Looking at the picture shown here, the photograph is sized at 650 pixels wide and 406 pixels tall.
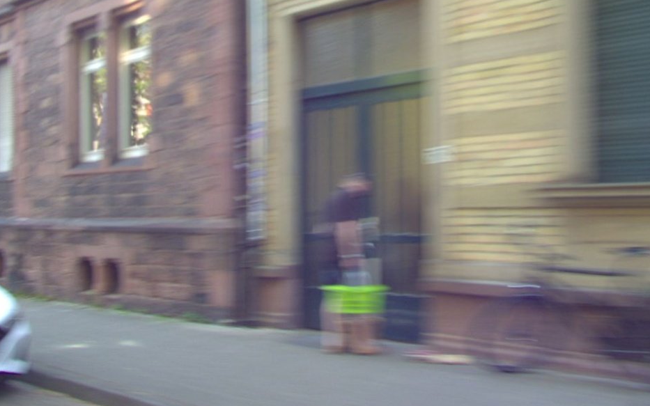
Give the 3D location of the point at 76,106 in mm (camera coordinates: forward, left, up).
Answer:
(10094, 3683, 1391)

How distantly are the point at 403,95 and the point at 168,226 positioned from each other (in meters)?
3.32

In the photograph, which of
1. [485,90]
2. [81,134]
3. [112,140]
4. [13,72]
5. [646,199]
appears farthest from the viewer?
[13,72]

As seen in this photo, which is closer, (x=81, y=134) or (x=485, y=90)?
(x=485, y=90)

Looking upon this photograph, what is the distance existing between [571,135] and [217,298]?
4.17 metres

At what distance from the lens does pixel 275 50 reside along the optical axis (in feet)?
25.4

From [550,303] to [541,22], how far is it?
89.9 inches

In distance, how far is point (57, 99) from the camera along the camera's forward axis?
10171 mm

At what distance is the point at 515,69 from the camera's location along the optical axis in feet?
19.9

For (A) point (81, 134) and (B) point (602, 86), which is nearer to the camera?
(B) point (602, 86)

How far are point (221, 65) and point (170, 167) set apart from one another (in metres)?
1.44

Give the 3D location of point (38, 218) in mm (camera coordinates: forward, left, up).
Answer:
(10519, 4439, -230)

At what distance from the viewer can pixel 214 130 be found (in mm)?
8051

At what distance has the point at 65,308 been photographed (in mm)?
9507

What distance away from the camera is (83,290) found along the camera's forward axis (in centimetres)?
971

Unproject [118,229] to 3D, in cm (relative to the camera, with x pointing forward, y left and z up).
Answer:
(914, 278, -34)

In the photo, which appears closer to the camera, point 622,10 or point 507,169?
point 622,10

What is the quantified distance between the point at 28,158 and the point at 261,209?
506 cm

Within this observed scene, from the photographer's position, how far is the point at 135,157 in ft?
30.7

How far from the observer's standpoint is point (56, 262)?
1001 cm

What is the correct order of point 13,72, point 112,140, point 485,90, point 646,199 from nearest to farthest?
point 646,199 < point 485,90 < point 112,140 < point 13,72

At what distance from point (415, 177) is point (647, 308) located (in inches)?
102

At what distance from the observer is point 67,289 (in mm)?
9771
